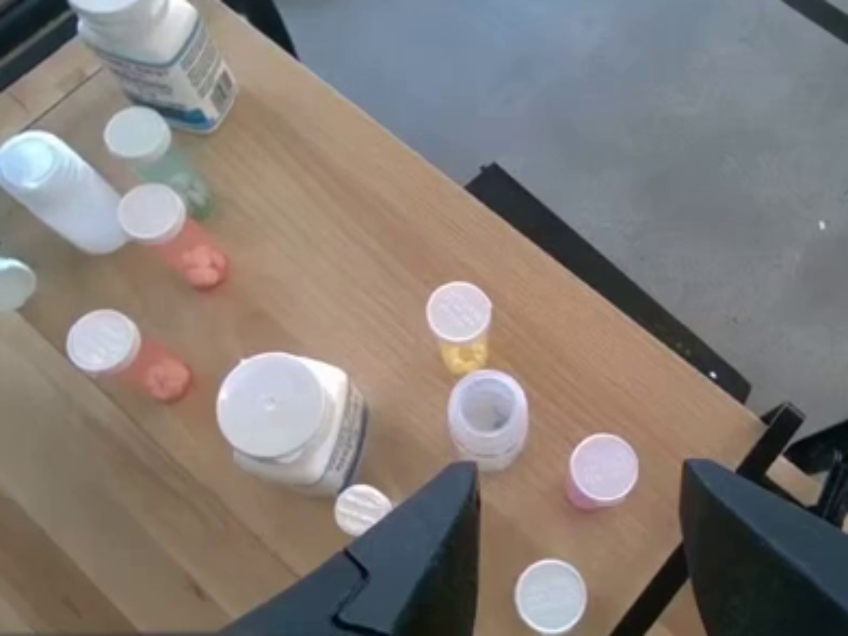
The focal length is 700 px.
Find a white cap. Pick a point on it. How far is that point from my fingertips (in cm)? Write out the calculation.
Where the fingertips would meet: at (593, 488), depth ≈ 10.9 cm
White cap: at (550, 587), depth ≈ 30.1 cm
Forward = object depth − fingertip depth = 30.1 − 10.9 = 19.2 cm
Right of the fingertips ≈ 0.0 cm
Down from the fingertips ≈ 7.6 cm
Total distance = √(forward² + right² + down²) = √(19.2² + 0.0² + 7.6²) = 20.6 cm
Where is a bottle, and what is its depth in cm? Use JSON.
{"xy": [290, 407], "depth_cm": 25.2}
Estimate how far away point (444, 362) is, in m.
0.345
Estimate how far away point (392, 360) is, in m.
0.346
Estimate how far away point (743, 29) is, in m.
1.672
